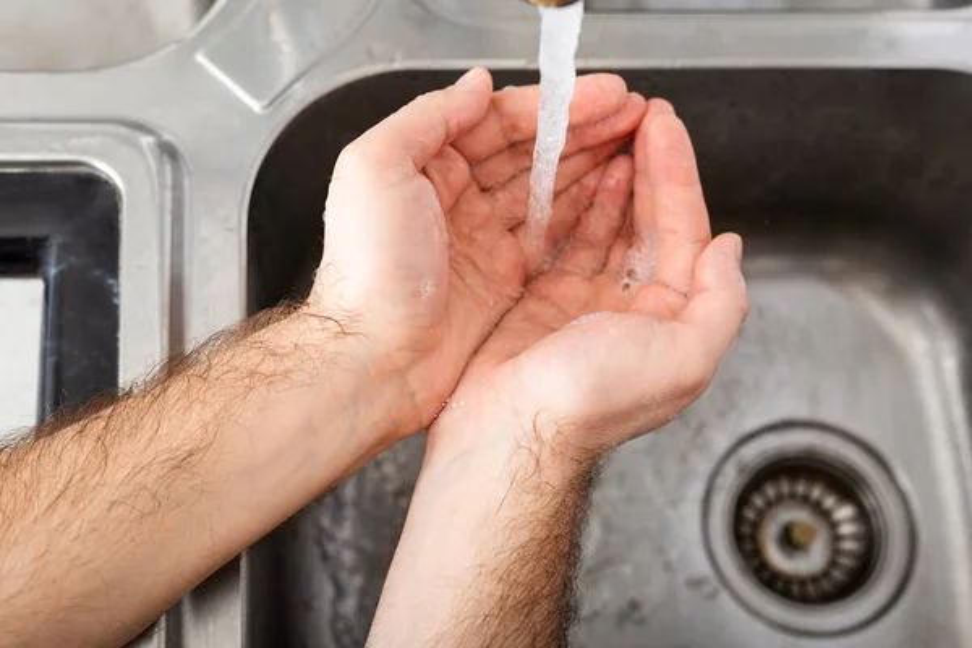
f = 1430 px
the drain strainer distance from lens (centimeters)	75.5
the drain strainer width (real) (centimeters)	11.5
